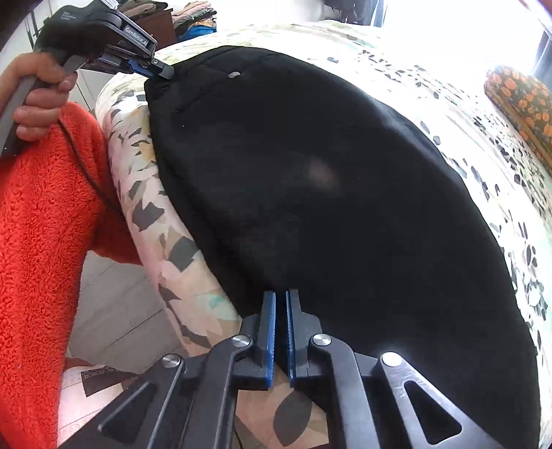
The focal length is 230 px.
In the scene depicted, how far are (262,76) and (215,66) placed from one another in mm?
69

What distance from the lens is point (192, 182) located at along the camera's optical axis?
5.72 inches

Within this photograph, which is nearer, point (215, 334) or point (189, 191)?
point (215, 334)

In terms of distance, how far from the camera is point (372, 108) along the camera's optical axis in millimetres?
152

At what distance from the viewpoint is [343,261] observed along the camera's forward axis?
12.0cm

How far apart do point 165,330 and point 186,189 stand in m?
0.543

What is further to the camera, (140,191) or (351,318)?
(140,191)

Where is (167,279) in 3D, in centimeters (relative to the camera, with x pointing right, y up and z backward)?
(-7.4, -3.7, -13.8)

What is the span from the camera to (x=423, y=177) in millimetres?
130

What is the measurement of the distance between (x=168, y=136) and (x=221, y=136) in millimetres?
52

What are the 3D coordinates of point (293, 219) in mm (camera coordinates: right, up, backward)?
(10, 3, -130)

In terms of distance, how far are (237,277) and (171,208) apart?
0.241ft

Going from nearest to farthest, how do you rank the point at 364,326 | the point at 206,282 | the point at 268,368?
1. the point at 268,368
2. the point at 364,326
3. the point at 206,282

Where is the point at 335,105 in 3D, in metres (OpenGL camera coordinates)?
(0.046, 0.094, -0.155)

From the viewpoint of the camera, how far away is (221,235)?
0.132 m

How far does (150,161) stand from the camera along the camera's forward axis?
6.87 inches

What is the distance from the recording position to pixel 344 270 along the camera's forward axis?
0.118m

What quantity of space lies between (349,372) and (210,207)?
11.7cm

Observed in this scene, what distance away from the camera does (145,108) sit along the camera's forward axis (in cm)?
22.1

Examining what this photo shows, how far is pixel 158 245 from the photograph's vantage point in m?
0.144

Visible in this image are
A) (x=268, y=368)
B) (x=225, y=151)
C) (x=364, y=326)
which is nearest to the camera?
(x=268, y=368)

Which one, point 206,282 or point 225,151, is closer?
point 206,282

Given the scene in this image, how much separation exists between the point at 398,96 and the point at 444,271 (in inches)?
12.52
